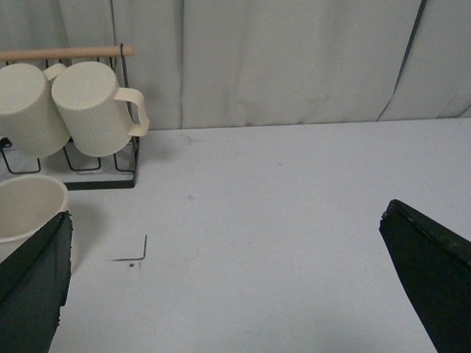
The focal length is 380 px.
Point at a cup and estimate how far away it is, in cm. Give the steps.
Pixel: (15, 94)
Edge pixels: (1, 70), (53, 153)
Apparent size = sqrt((53 - 1)^2 + (153 - 70)^2) = 98 px
Actual size ≈ 11.6 cm
Distance from the camera = focal length * actual size / apparent size = 380 * 11.6 / 98 = 45.0 cm
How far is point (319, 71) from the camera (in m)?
0.583
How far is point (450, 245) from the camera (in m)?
0.078
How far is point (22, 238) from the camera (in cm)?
32.5
